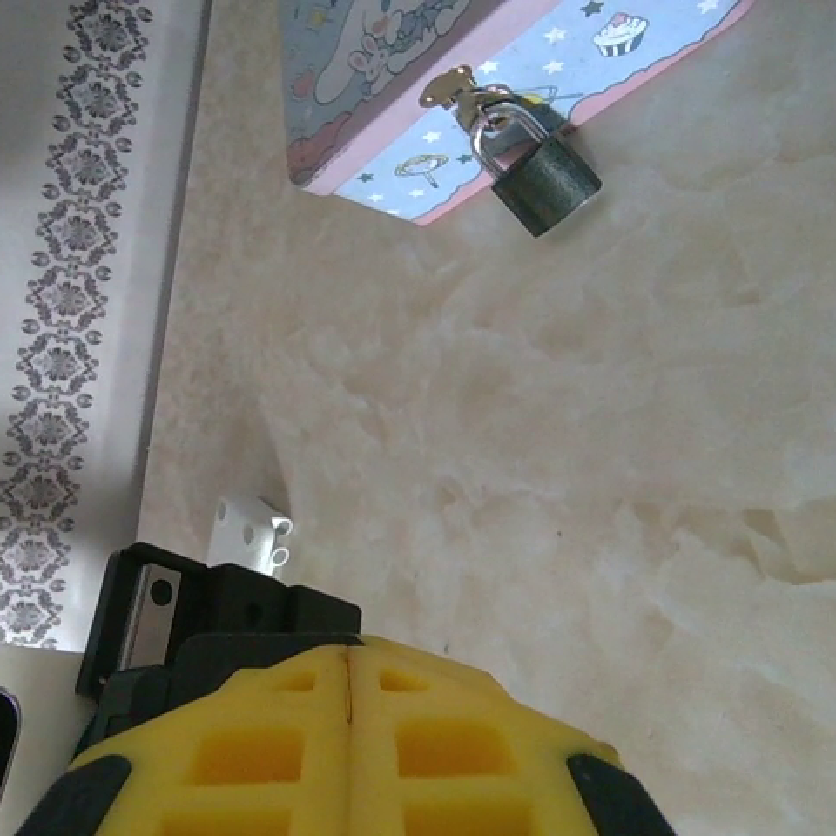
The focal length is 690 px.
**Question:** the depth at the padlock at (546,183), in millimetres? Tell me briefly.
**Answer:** The z-distance from the camera to the padlock at (546,183) is 258 mm.

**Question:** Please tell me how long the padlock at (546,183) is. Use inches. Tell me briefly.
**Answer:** Taking its longest dimension, the padlock at (546,183) measures about 1.9 in.

